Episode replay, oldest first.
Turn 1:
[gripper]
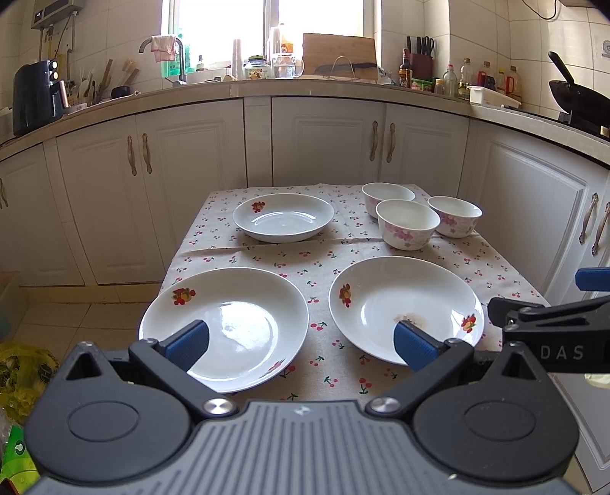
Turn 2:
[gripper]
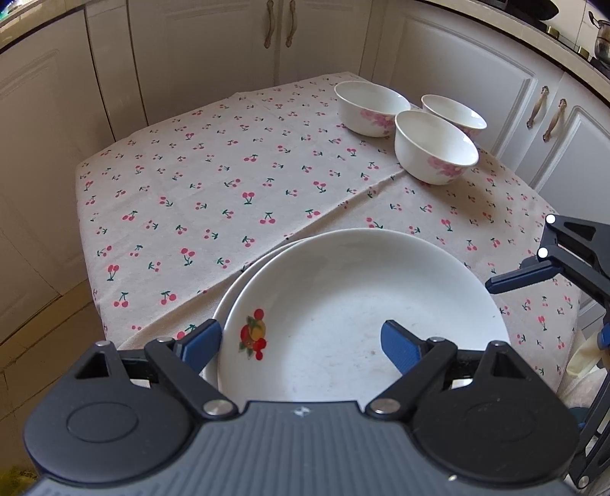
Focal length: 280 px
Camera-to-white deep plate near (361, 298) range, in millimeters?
185 millimeters.
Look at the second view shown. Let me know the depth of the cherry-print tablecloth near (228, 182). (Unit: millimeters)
287 millimeters.
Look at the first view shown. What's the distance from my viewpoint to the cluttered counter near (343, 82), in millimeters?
738 millimeters.
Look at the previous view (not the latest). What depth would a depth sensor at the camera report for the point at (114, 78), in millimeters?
967 millimeters.
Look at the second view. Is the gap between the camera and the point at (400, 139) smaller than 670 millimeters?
Yes.
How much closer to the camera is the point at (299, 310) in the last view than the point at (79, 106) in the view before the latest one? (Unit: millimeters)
646 millimeters.
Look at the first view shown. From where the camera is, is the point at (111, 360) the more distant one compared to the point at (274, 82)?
No.
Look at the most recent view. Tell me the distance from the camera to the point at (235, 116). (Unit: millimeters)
371 millimeters.
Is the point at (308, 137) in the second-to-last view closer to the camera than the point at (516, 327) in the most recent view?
No.
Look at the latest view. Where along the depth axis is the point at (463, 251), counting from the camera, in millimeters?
256 millimeters.
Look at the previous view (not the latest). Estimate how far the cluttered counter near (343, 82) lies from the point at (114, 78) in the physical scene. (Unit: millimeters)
1136 millimeters.
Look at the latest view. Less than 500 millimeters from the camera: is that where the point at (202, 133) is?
Yes.
